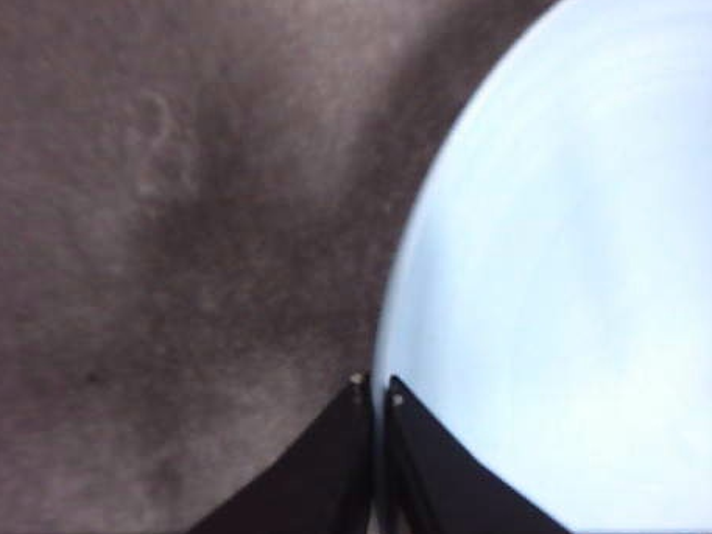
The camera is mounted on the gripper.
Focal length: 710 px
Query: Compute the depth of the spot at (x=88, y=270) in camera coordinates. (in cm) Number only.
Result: 15.5
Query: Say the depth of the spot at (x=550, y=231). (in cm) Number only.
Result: 15.8
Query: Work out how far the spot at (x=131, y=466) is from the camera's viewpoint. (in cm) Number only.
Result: 15.4
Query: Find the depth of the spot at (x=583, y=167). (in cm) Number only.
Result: 15.9
